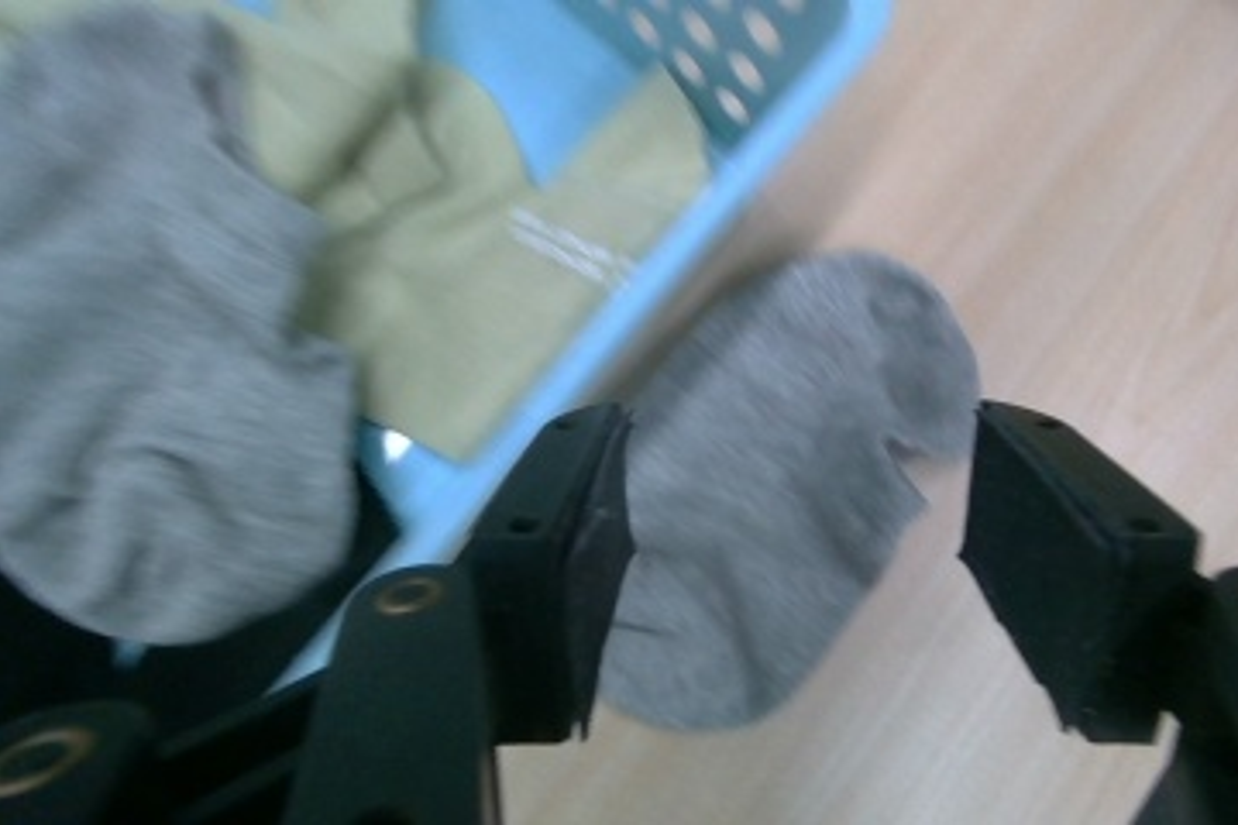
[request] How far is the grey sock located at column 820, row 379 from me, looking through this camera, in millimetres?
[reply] 210
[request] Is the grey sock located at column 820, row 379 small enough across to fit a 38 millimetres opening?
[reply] nope
